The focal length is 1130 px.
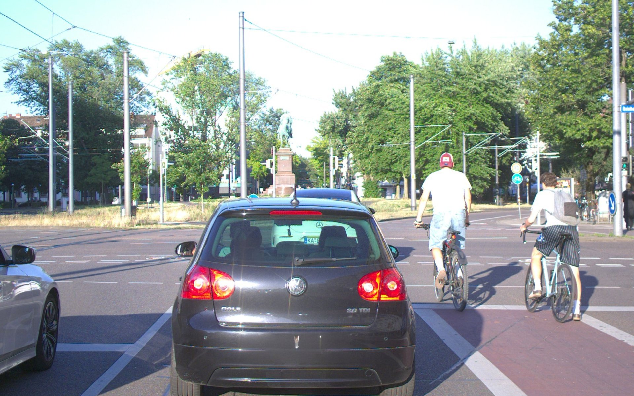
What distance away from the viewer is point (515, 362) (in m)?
10.3

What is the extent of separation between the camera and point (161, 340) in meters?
11.3

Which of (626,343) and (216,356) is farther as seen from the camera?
(626,343)

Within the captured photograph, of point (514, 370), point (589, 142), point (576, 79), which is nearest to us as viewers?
point (514, 370)

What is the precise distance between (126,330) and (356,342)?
523 cm

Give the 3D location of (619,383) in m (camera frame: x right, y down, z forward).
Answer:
(2.46, 1.52, 9.13)

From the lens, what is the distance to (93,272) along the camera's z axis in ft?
63.9

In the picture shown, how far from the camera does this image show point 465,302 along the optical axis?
560 inches

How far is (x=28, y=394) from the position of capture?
844cm

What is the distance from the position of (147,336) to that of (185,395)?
387 centimetres

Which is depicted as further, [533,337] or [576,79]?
[576,79]

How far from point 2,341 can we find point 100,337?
362cm

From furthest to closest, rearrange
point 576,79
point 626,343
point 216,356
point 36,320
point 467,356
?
1. point 576,79
2. point 626,343
3. point 467,356
4. point 36,320
5. point 216,356

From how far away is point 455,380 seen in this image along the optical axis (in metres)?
9.19

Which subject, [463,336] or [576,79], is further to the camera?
[576,79]

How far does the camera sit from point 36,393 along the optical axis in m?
8.44

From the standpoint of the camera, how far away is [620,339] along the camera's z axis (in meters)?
11.9

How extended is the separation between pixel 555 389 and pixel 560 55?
6325 cm

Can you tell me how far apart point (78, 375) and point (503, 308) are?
7034mm

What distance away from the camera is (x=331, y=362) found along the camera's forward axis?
7.31 metres

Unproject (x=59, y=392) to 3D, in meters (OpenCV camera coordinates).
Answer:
(-1.89, 1.46, 8.37)

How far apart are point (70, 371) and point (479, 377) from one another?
11.1 feet

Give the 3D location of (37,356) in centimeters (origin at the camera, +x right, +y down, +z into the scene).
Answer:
(-217, 127, 885)
